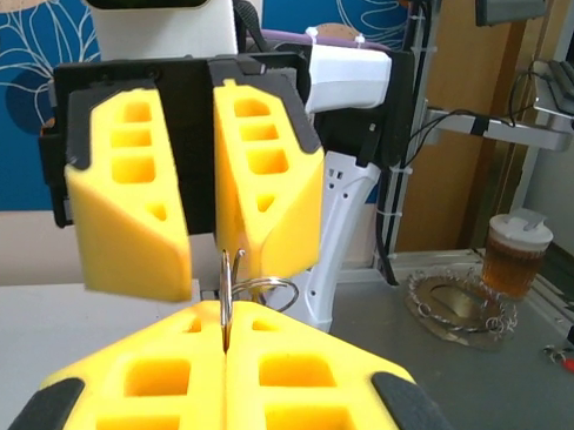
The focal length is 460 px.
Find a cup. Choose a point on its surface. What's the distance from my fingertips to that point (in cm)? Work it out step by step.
Where the fingertips would meet: pixel (228, 327), depth ≈ 9.4 cm
Cup: pixel (519, 237), depth ≈ 73.7 cm
Forward = object depth - fingertip depth = 73.7 - 9.4 = 64.3 cm
Right of the fingertips ≈ 47.9 cm
Down from the fingertips ≈ 9.8 cm
Straight-line distance = √(forward² + right² + down²) = √(64.3² + 47.9² + 9.8²) = 80.8 cm
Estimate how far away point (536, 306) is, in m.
0.77
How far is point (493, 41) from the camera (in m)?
0.96
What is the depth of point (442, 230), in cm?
113.0
